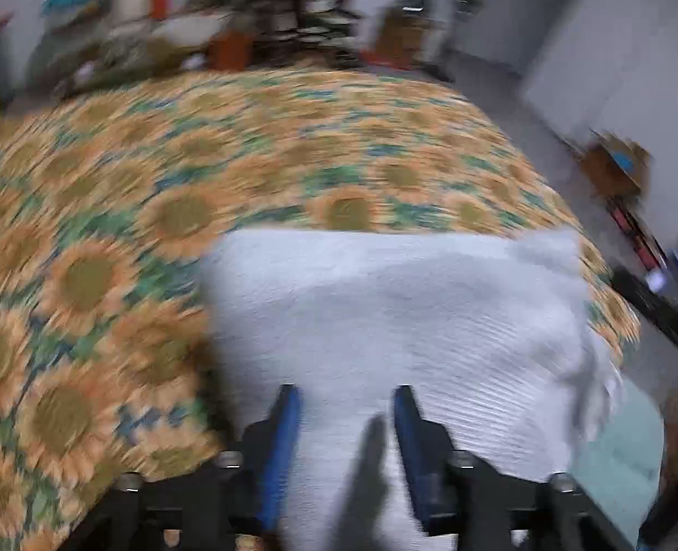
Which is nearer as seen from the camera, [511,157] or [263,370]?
[263,370]

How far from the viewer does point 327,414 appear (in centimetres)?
12.7

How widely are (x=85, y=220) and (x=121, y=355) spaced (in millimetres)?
120

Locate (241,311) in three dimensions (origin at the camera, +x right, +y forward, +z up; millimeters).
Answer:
(-41, 138, -15)

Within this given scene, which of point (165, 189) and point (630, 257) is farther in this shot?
point (630, 257)

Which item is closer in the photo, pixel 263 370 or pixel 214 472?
pixel 214 472

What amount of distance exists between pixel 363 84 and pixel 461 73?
2.888 meters

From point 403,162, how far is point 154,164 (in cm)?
25.0

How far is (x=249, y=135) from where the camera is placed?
0.309 m

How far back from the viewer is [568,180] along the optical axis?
2.054 m

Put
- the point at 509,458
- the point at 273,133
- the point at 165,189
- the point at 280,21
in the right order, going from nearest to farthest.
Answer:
the point at 509,458
the point at 165,189
the point at 273,133
the point at 280,21

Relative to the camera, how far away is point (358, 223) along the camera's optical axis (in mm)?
280

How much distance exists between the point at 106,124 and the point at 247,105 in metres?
0.160

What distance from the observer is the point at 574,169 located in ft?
7.357

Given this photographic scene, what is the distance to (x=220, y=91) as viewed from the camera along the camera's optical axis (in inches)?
13.79

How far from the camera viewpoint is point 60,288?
17.3 centimetres

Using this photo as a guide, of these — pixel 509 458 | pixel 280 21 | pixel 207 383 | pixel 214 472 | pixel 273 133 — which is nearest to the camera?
pixel 214 472

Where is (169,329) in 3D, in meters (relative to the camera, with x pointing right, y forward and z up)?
(-0.100, 0.181, -0.030)

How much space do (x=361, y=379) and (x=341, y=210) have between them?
17.8cm

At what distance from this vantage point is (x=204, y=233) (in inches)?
8.98

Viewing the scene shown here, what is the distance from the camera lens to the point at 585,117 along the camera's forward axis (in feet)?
7.335

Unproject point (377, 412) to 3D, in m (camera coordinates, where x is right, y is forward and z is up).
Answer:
(0.015, 0.130, -0.055)

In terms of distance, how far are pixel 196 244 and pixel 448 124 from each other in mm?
411
